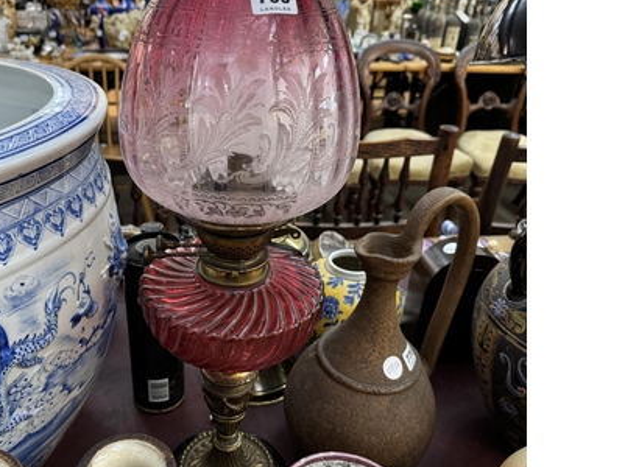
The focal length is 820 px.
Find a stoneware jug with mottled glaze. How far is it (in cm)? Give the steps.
Location: (377, 355)
Endpoints: (340, 449), (449, 187)
Size in pixels = √((449 - 340)² + (449 - 187)²) = 284 px
True size ≈ 26.9 cm
Depth = focal length × true size / size in pixels = 820 × 26.9 / 284 = 77.7 cm
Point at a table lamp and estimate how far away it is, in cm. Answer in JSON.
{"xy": [236, 172], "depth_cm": 65.9}
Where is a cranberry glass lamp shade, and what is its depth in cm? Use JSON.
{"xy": [240, 97], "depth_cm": 63.2}
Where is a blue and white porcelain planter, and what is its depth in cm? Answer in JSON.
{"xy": [24, 254], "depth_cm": 68.6}
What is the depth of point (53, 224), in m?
0.712
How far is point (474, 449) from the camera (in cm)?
89.4
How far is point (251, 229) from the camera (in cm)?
68.2
